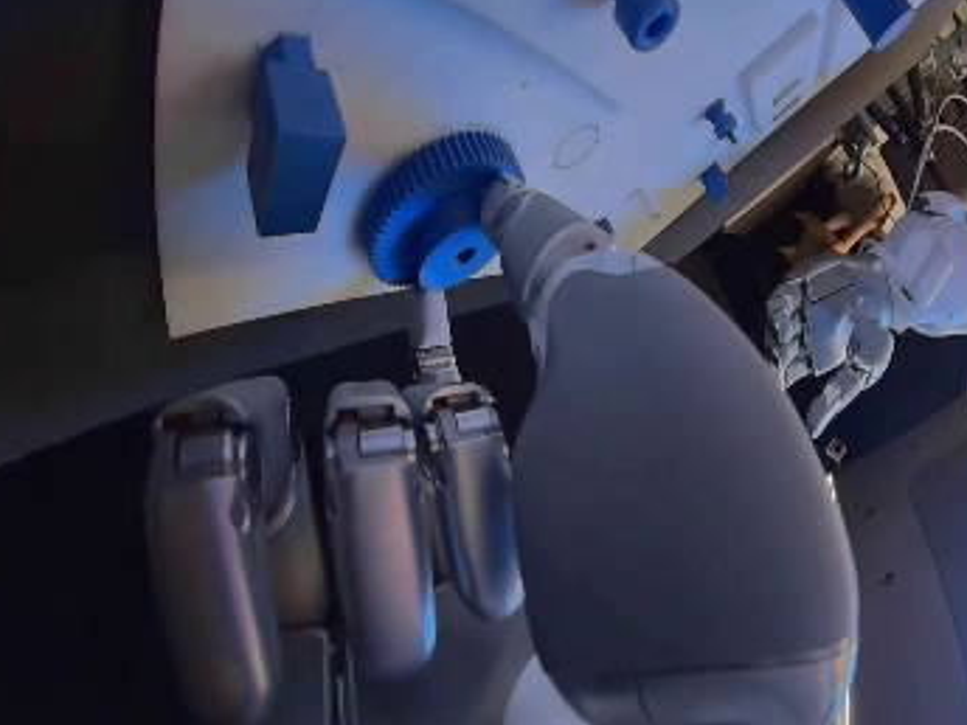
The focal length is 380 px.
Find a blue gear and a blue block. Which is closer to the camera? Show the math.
Blue gear: pixel (423, 220), depth ≈ 11.4 cm
Blue block: pixel (296, 141), depth ≈ 5.0 cm
Comparison: 5.0 < 11.4
Closer: blue block
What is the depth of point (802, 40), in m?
0.15
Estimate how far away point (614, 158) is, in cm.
18.2
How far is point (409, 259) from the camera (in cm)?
12.6
